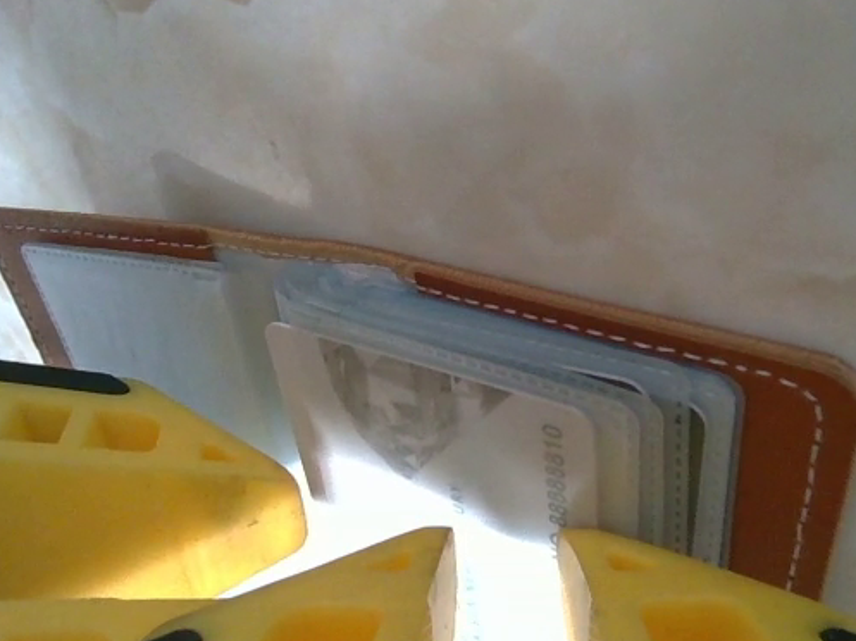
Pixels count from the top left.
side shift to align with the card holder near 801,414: right: 3 cm
